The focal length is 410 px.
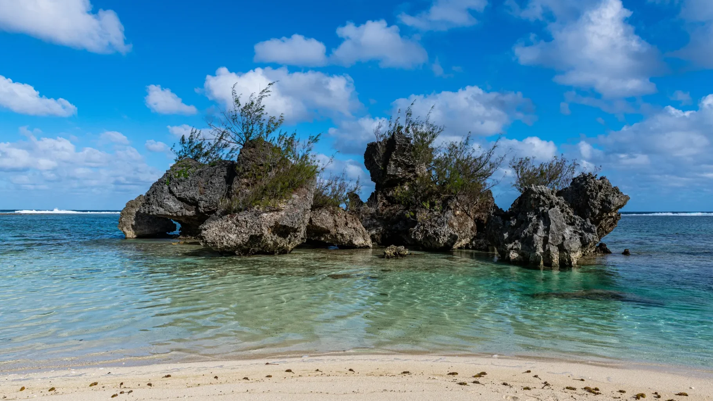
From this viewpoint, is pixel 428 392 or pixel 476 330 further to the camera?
pixel 476 330

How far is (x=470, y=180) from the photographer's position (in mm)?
22825

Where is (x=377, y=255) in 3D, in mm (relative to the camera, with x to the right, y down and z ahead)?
(933, 2480, 18444)

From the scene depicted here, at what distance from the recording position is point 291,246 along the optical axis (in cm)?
1853

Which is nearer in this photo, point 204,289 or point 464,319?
point 464,319

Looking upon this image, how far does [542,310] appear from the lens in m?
8.79

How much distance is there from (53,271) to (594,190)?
70.0 ft

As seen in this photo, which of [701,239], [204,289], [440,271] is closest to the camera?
[204,289]

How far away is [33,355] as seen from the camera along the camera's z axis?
5678 mm

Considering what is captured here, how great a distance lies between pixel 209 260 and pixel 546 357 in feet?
43.4

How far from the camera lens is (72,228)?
3804 centimetres

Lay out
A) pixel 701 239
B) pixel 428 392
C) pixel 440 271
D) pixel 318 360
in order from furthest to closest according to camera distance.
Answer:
pixel 701 239 → pixel 440 271 → pixel 318 360 → pixel 428 392

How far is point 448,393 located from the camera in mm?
4339

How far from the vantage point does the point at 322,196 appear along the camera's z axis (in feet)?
69.9

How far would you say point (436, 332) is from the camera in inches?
276

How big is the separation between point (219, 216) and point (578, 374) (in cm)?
1557

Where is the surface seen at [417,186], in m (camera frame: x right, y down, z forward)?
(3.39, -0.74, 22.81)

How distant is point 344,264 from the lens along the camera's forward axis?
1528 centimetres

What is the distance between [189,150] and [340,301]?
18664mm

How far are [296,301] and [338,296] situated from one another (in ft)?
3.50

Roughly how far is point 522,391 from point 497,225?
49.9 feet

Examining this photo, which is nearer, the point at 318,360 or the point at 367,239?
the point at 318,360

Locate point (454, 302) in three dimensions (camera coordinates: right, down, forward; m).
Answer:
(2.24, 2.32, 9.43)
